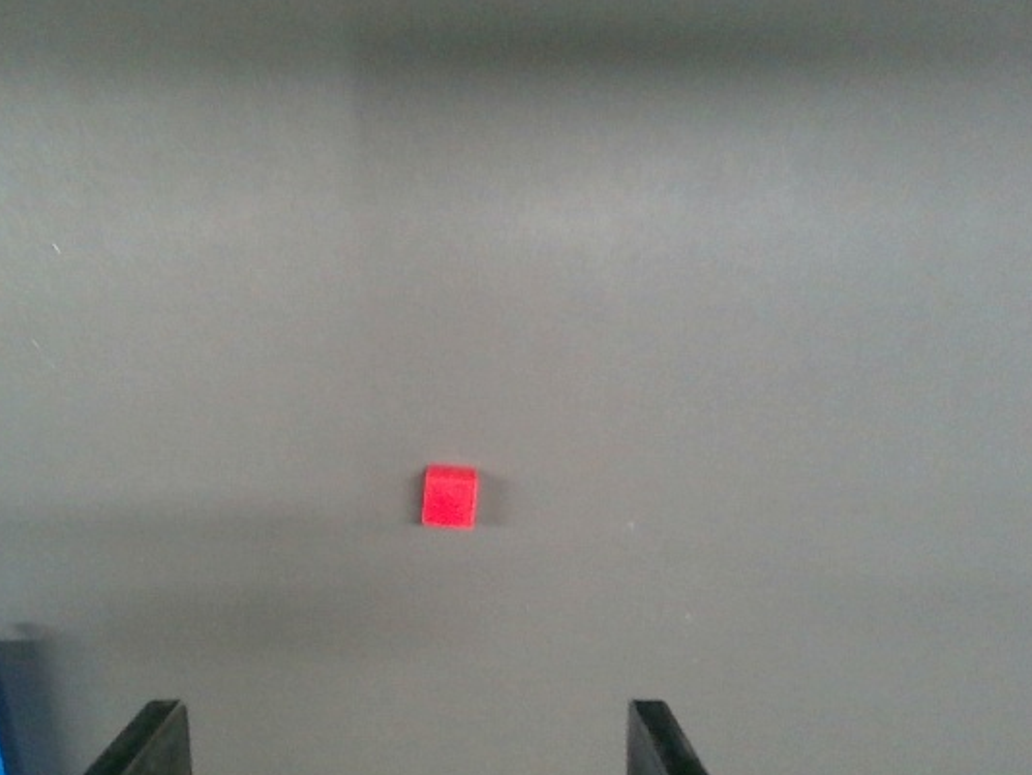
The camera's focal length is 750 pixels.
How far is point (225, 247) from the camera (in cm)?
52.0
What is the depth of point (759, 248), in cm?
51.3
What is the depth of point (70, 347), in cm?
53.6
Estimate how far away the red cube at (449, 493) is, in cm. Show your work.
True size ≈ 4.2 cm
Edges: (447, 527), (452, 468)
Size in the image = √((452 − 447)² + (527 − 468)²) = 59 px
Distance from the camera = focal length × true size ÷ size in the image = 750 × 4.2 ÷ 59 = 53.4 cm
